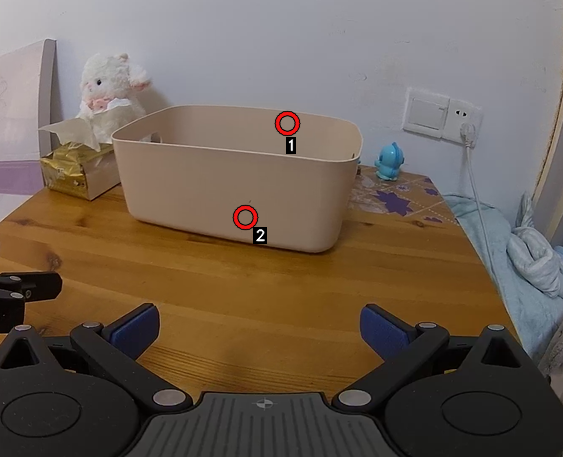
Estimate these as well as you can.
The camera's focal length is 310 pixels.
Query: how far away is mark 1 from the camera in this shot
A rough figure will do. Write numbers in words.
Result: Forty-six centimetres
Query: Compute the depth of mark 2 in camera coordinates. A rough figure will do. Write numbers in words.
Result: Thirty-three centimetres
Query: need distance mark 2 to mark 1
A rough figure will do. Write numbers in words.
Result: Twenty centimetres
